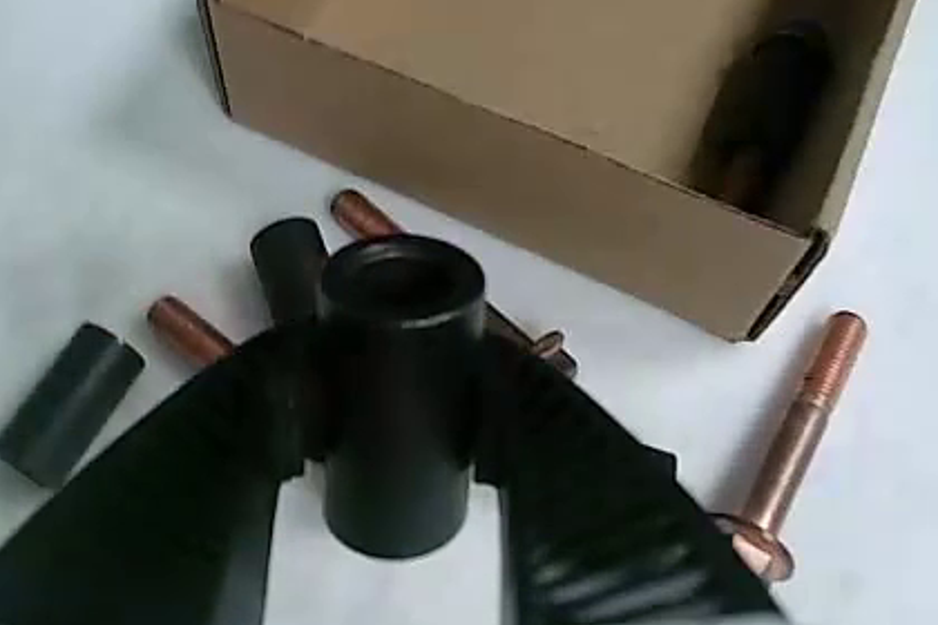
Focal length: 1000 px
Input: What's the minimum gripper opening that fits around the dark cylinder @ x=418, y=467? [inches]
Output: 0.7 in
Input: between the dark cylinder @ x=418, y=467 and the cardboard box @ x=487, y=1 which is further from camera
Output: the cardboard box
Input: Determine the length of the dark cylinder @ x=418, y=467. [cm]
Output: 4.3 cm
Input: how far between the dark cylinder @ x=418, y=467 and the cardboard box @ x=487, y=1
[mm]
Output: 200 mm
